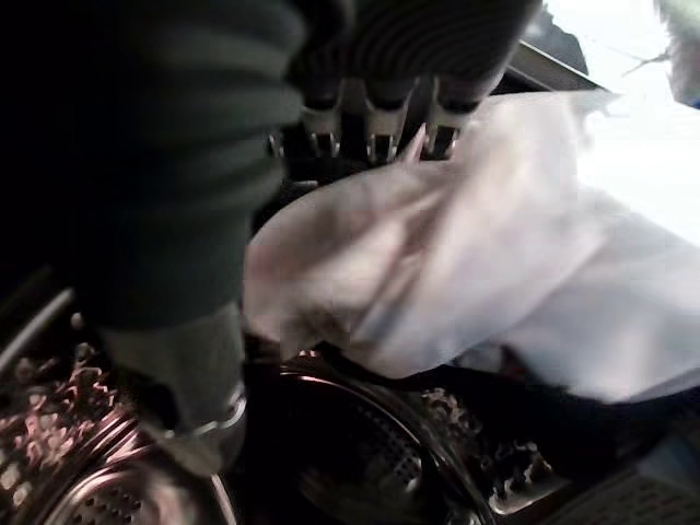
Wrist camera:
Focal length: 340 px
lens-to-point at column 187, row 312 distance (mm): 60
sensor-to-point at column 533, row 481 distance (mm): 425
the point at column 233, row 229 camera depth (mm): 58
closer to viewer the point at column 260, row 102 vs the point at column 214, row 410: point at column 260, row 102
camera-nearest of the point at column 475, row 436 and the point at column 516, row 162: point at column 516, row 162
spatial distance the point at column 260, row 102 to the point at column 533, row 481 (mm): 530
